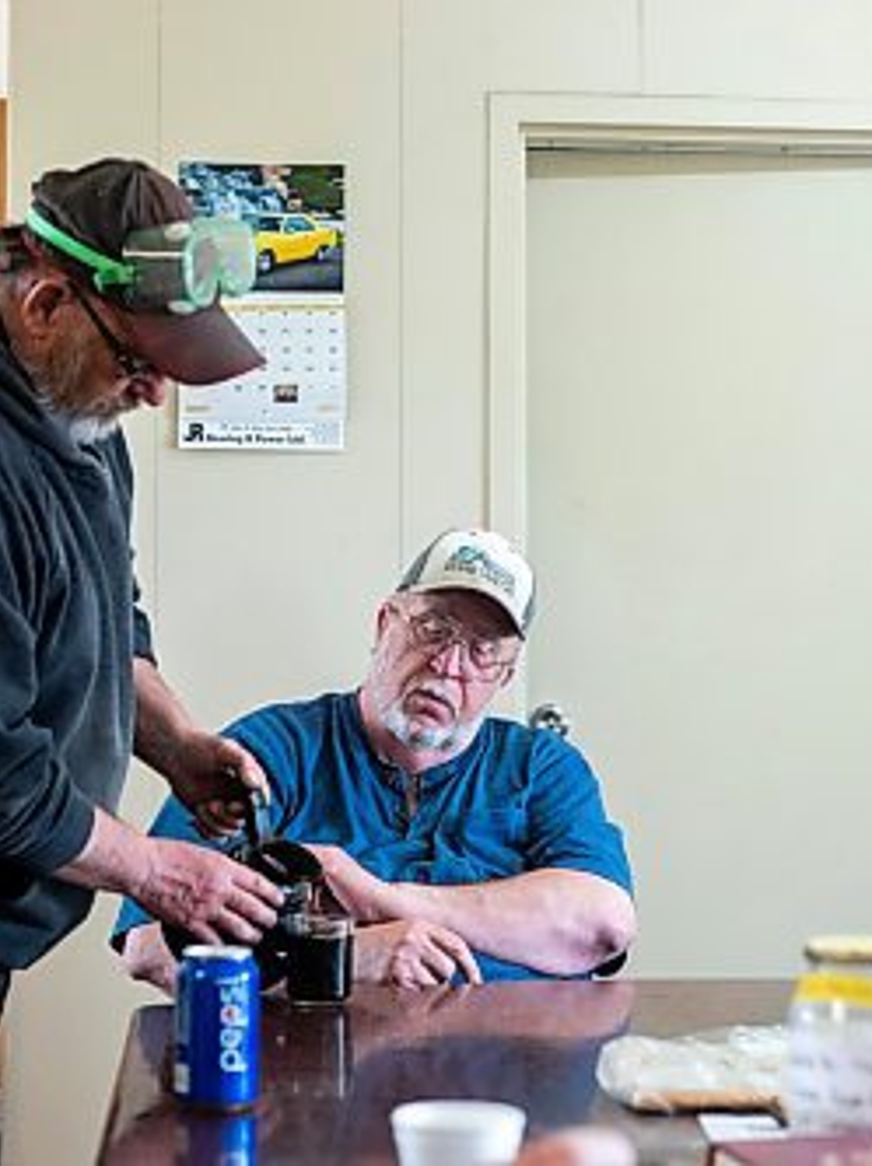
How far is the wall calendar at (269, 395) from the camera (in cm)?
341.0
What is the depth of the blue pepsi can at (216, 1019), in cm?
170.5
